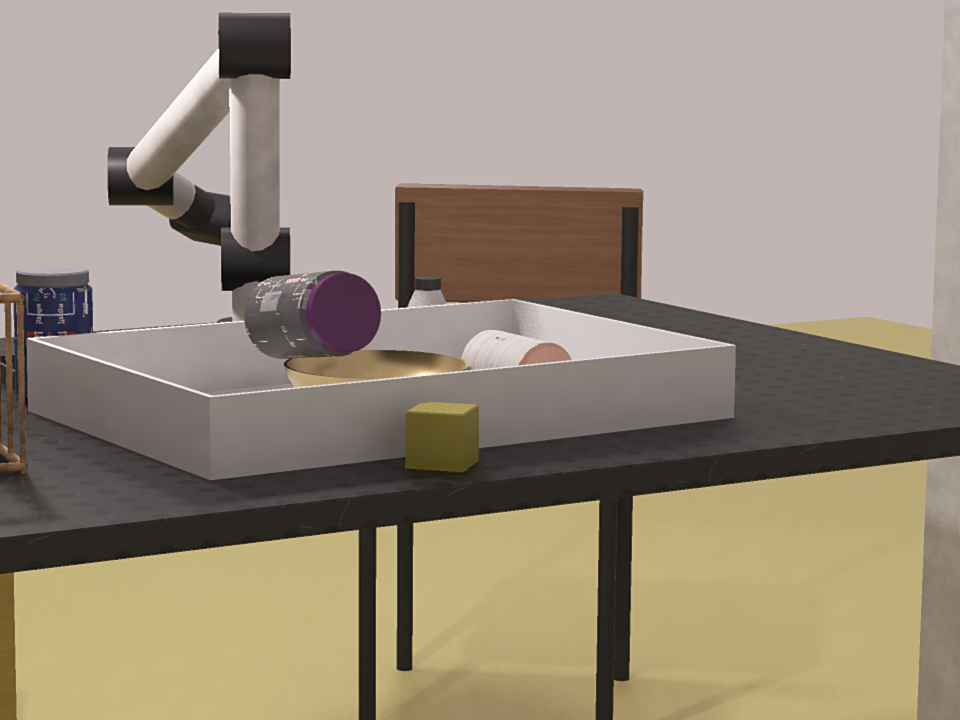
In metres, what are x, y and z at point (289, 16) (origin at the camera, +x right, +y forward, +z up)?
(-0.214, 2.797, 0.386)

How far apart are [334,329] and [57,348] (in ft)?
0.912

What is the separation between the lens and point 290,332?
97.36 inches

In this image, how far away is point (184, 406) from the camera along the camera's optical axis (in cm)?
224.6

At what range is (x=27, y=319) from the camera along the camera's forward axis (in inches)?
101.25

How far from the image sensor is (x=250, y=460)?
7.334ft

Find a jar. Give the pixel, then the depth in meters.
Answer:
[312, 315], 2.434 meters

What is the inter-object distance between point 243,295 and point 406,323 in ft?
0.796

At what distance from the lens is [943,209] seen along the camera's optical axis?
3734mm

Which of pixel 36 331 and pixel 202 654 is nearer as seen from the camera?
pixel 36 331

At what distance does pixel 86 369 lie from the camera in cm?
241.6

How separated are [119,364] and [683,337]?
1.927 feet

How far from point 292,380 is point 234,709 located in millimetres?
1720

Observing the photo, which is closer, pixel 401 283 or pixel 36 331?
pixel 36 331

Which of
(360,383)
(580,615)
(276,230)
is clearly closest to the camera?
(360,383)

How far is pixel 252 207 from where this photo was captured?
2875 millimetres

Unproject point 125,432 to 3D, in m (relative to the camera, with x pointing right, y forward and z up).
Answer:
(-0.335, 2.354, -0.069)

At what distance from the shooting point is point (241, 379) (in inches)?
105.15
